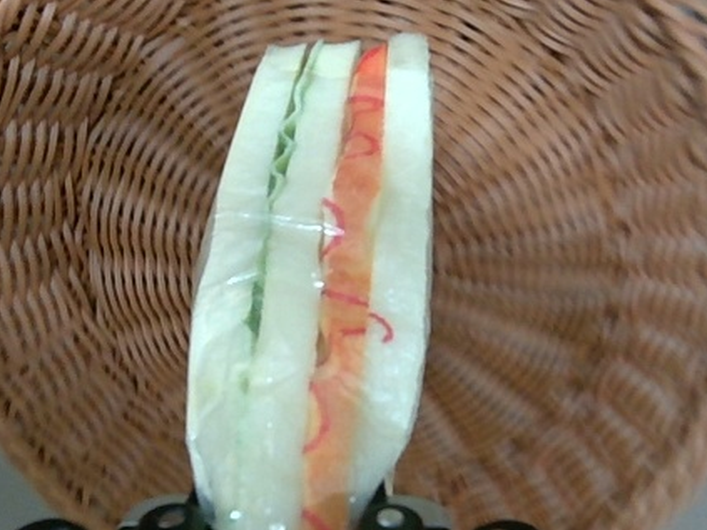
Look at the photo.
From the viewpoint of this photo, the basket at (610, 186) is 24.3 centimeters away.
In this image, the depth of the sandwich at (310, 353) is roughly 13.5 centimeters.
Comparing how far the point at (295, 470) and the point at (181, 54) are from the camera, the nearer is the point at (295, 470).
The z-distance from the camera to the point at (191, 72) is 24.4 centimeters.
The point at (495, 151) appears at a camera distance of 24.3 centimeters.
The actual distance between the sandwich at (310, 353) and the basket at (610, 186) is close to 15.9 centimeters.
Relative to the camera, the point at (523, 147) sits at a depth of 24.1 centimeters.
Seen from the camera, the point at (492, 66) lies at a depth of 23.5 centimeters.
